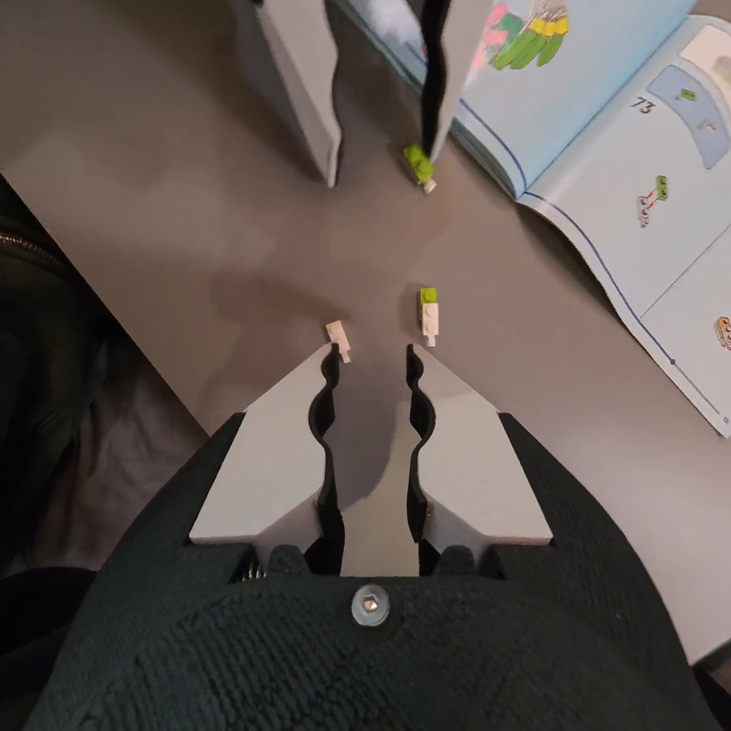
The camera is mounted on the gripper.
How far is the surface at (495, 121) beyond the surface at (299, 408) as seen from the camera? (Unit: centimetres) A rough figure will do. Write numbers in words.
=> six centimetres
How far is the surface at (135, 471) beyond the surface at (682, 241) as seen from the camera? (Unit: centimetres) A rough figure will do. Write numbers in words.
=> eight centimetres
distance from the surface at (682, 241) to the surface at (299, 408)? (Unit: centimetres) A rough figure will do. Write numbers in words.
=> twenty-three centimetres
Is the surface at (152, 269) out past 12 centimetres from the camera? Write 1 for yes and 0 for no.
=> 1
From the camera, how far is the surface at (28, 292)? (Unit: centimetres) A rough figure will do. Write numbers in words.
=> nineteen centimetres
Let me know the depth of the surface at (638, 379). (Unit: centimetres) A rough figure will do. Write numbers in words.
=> nineteen centimetres
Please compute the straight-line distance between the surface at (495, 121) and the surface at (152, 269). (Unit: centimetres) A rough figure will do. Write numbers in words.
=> eighteen centimetres
